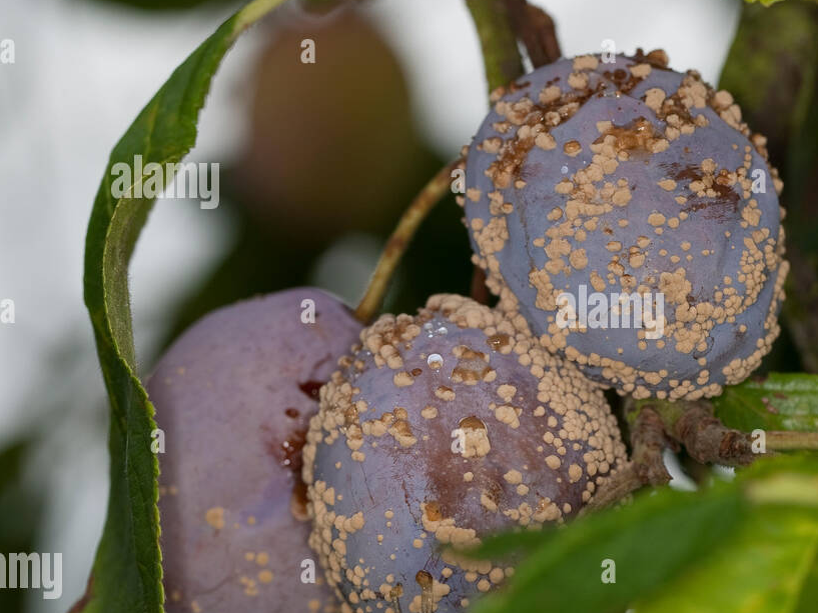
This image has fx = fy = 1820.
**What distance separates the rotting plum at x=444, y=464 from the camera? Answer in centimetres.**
19.1 cm

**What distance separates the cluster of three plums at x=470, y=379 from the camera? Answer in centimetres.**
19.4 cm

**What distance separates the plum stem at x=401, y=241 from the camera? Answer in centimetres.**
22.0 cm

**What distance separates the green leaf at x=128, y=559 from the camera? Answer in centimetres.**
19.6 cm

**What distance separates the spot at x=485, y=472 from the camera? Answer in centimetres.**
19.1 cm

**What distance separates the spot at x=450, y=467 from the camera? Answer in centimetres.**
19.1 cm

